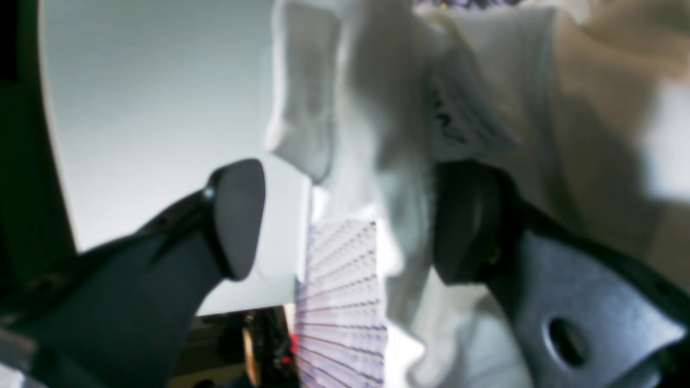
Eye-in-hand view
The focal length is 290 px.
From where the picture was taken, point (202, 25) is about 31 cm away.
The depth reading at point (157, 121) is 33 cm.
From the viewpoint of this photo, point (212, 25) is 31 cm away.
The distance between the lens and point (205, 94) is 33 cm.
